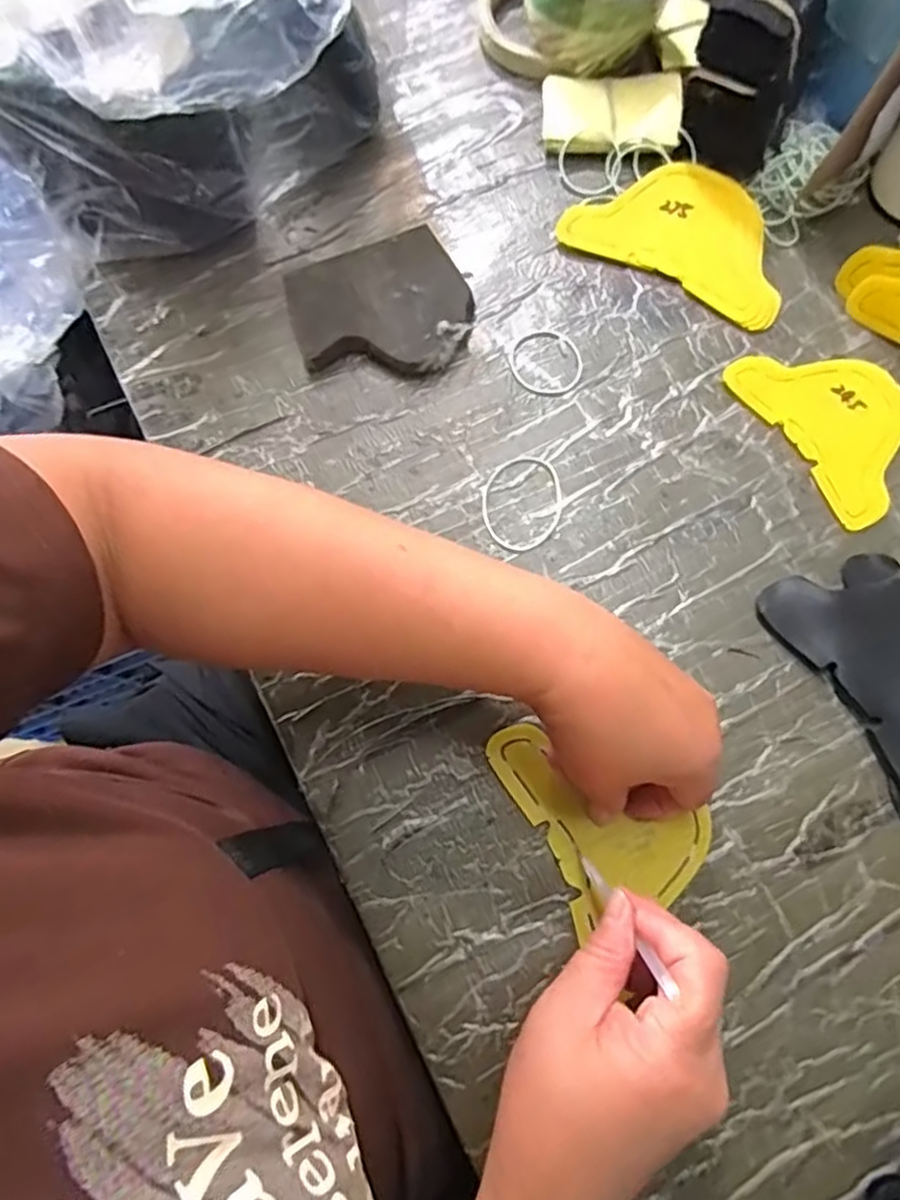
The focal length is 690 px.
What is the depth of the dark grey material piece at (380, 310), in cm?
43.3
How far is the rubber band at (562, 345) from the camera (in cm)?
44.1
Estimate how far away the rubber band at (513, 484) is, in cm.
41.2
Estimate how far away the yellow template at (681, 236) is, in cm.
46.0
